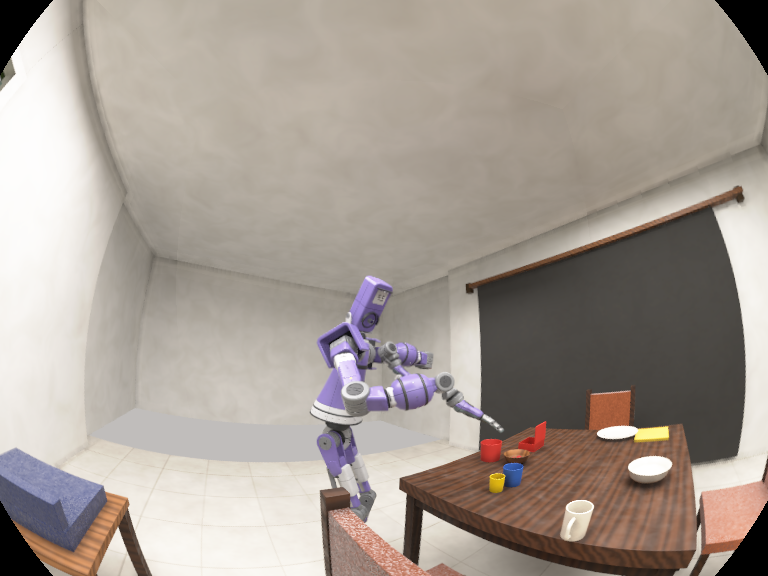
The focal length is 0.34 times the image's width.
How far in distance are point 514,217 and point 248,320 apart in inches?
172.70

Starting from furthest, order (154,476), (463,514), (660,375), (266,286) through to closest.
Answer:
(266,286)
(660,375)
(154,476)
(463,514)

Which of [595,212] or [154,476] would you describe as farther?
[595,212]

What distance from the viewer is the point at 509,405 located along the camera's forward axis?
2676 millimetres

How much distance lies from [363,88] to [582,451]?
7.447ft

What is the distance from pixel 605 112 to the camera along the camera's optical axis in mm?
1044

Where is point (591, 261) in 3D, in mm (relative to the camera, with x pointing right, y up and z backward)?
(2145, 274, -2139)

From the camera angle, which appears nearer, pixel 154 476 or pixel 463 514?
pixel 463 514

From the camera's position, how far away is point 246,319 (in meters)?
4.25

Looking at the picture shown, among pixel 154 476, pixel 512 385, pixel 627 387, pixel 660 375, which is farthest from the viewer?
pixel 512 385

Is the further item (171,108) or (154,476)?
(154,476)

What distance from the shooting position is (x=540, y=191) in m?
2.03

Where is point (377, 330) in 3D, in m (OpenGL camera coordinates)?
(-0.141, -0.919, -5.670)

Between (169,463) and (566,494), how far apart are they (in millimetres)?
3072

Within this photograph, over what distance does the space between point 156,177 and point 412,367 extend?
185.84 inches

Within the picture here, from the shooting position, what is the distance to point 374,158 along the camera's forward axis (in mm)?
1835

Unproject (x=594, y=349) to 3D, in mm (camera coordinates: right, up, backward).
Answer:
(2068, -604, -1974)

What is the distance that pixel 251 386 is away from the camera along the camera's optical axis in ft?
13.13

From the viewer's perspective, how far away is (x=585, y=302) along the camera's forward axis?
2.15 meters

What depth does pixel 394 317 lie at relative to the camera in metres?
5.44

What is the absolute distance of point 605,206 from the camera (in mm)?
2029

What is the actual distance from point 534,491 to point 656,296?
2212 mm

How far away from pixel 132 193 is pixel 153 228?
89.5cm
